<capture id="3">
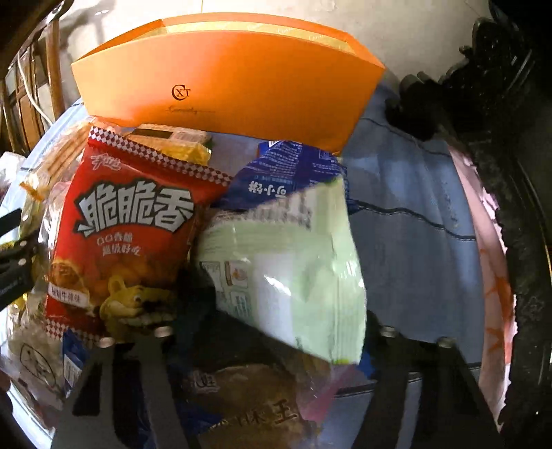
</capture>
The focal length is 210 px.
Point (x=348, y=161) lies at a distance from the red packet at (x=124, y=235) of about 22 cm.
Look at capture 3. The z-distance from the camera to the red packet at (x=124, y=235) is 8 cm.
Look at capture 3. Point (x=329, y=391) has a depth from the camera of 12 cm.
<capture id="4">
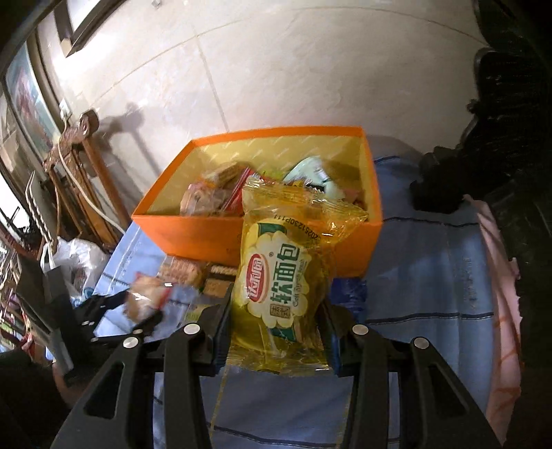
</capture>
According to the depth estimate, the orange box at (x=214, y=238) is 26 cm from the camera.
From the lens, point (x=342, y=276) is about 27 cm away.
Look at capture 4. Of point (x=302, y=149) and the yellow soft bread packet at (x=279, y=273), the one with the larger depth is point (x=302, y=149).
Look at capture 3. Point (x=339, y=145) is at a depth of 20 cm.
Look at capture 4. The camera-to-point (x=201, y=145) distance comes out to 40 cm.
